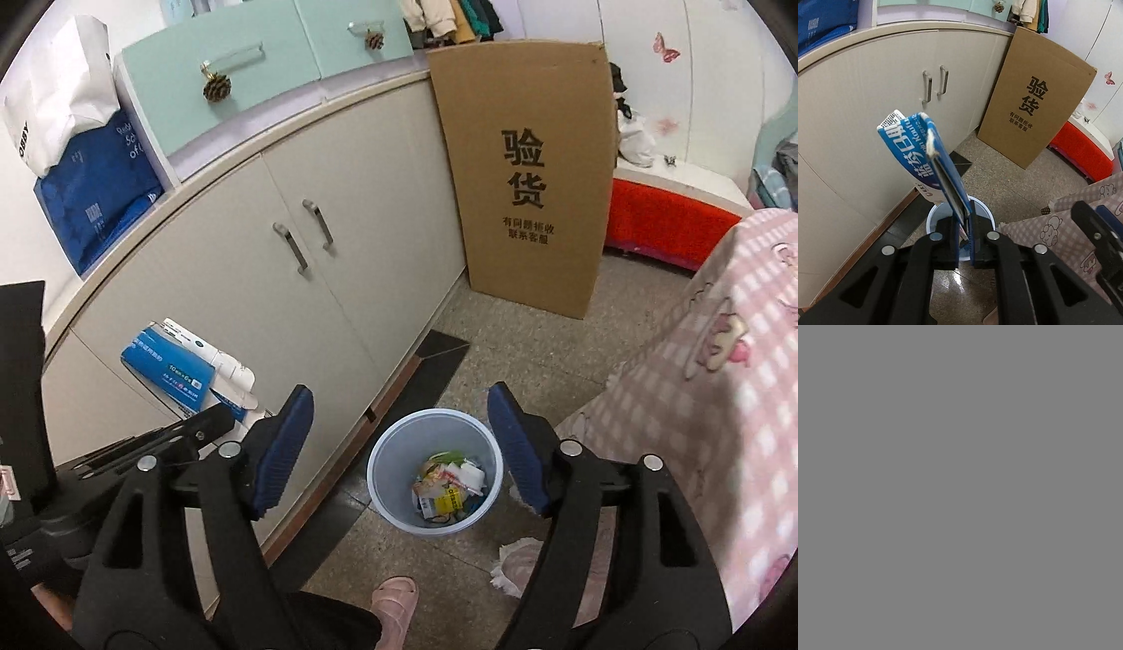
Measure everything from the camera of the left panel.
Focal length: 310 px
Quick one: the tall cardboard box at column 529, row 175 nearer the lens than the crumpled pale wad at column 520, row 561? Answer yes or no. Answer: No
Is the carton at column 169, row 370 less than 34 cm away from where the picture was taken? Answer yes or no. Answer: Yes
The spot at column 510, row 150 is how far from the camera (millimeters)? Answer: 656 mm, roughly.
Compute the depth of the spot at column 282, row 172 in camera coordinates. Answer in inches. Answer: Estimated at 17.0 in.
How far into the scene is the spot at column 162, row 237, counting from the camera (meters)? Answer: 0.306 m or so.
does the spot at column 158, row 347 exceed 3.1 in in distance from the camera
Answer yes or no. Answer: Yes
